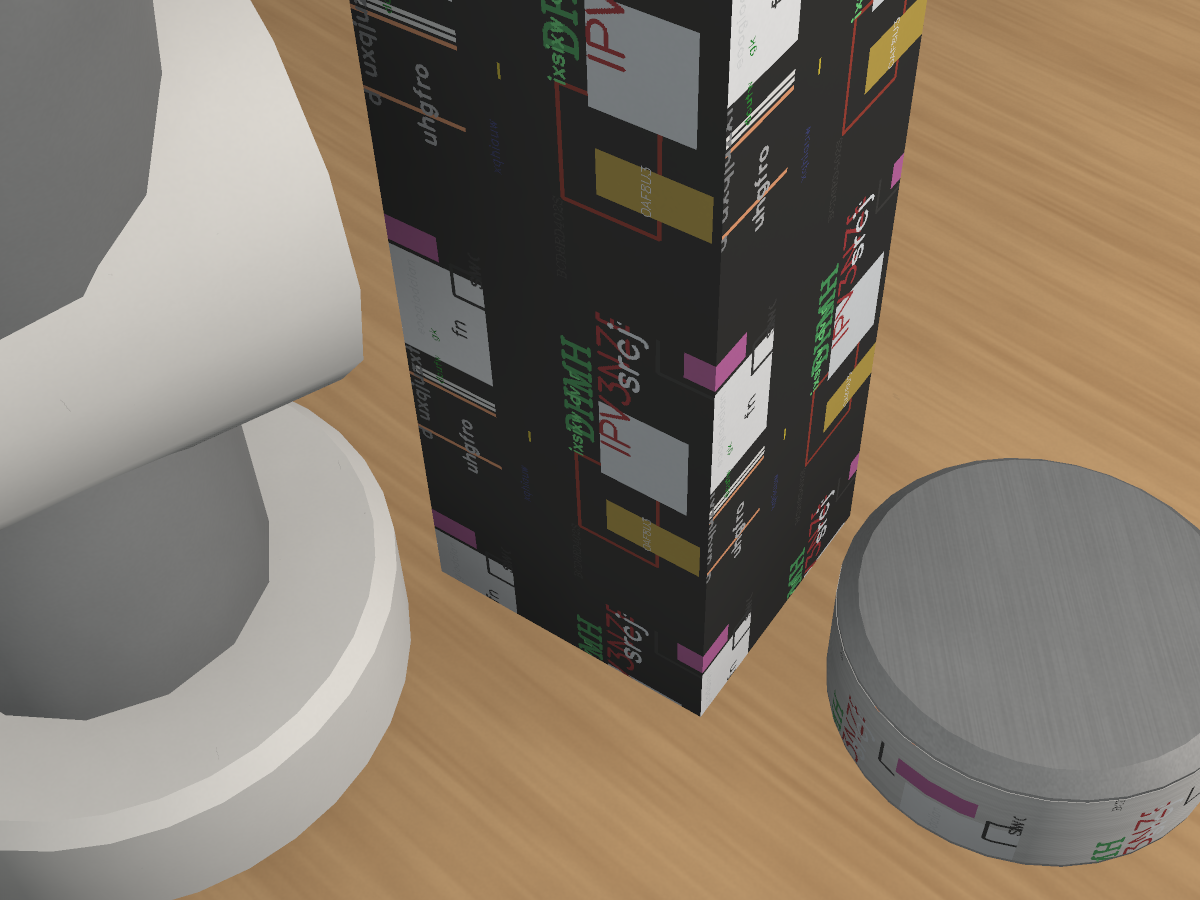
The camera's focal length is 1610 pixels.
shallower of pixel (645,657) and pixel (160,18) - Pixel (160,18).
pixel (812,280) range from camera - 29.1 cm.
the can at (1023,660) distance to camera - 31.8 cm.
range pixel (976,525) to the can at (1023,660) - 3.4 cm.
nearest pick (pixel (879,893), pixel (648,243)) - Pixel (648,243).
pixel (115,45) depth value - 20.2 cm.
